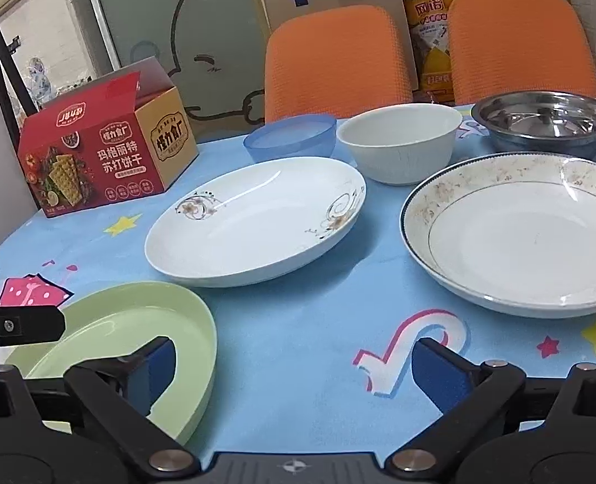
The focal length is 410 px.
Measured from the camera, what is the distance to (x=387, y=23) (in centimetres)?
81.4

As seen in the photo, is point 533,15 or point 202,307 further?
point 533,15

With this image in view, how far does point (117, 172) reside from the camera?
0.475m

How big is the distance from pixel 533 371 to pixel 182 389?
0.178 metres

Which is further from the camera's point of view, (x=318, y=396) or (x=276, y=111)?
(x=276, y=111)

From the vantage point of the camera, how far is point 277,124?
46.2cm

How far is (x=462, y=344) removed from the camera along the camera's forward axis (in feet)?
0.635

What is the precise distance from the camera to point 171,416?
0.192 metres

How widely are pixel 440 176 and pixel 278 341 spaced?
0.164 m

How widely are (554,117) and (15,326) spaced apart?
0.442m

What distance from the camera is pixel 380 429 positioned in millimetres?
166

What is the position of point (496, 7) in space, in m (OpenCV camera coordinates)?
(0.454, -0.534, 0.757)

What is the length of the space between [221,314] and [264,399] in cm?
7.9

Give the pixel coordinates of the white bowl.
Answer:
(400, 144)

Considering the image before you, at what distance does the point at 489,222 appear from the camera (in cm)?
26.7

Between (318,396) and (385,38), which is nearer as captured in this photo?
(318,396)

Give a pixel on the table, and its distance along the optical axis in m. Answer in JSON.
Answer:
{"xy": [296, 348], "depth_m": 0.222}

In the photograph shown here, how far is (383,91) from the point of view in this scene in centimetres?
85.4

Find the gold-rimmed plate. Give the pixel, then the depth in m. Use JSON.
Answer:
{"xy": [532, 232], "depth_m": 0.244}

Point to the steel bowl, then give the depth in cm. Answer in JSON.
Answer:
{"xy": [544, 121], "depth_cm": 33.9}

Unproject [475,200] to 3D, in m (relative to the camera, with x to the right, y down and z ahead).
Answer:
(0.129, -0.030, 0.282)
